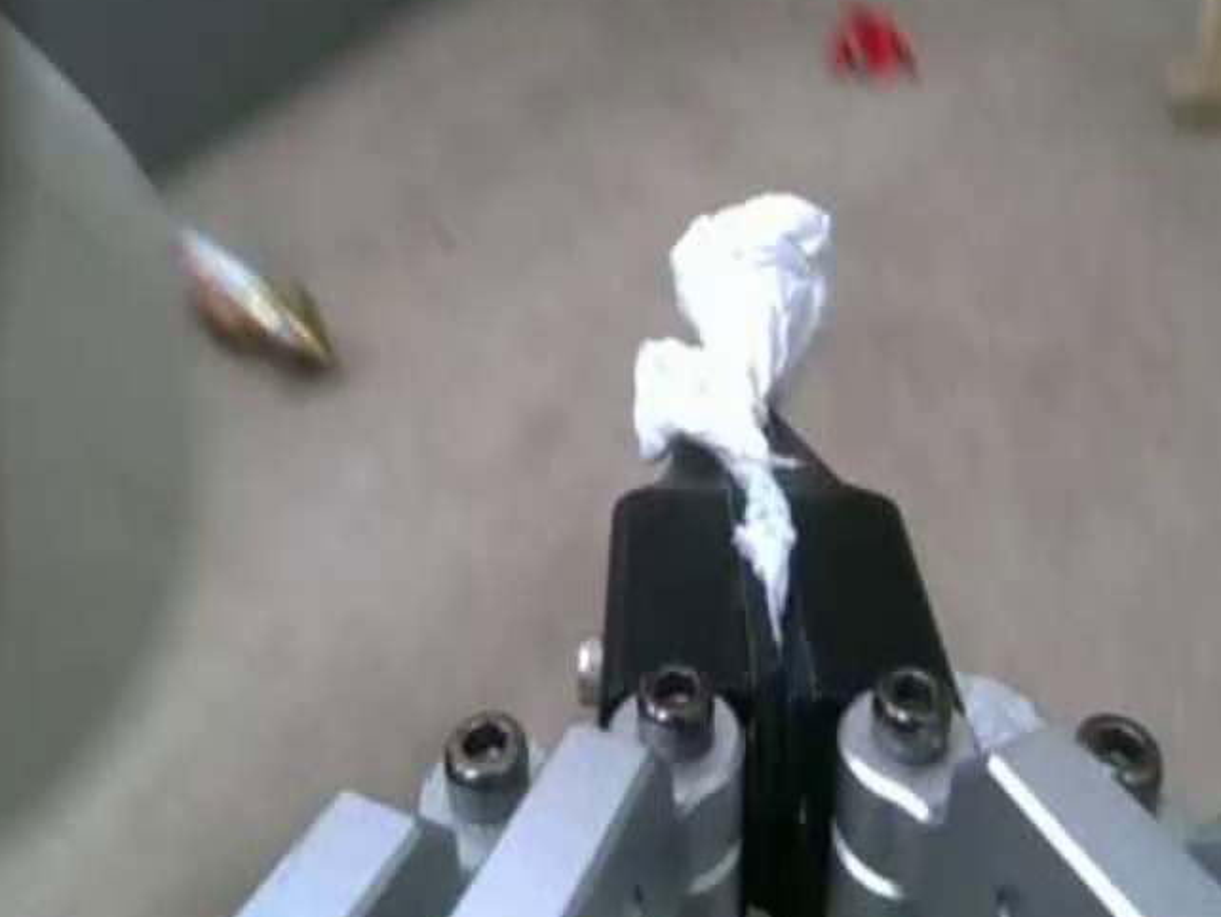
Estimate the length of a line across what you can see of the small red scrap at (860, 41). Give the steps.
Actual size ~ 7.3 cm
Edge pixels: (833, 41), (906, 41)
Apparent size = 906 - 833 = 73 px
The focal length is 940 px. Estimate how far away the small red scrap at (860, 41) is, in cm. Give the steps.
Distance = focal length * actual size / apparent size = 940 * 7.3 / 73 = 94.0 cm
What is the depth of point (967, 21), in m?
1.000
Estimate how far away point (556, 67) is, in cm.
101.1
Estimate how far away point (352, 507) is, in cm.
62.6
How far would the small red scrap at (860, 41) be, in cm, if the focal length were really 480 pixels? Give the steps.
Distance = focal length * actual size / apparent size = 480 * 7.3 / 73 = 48.0 cm
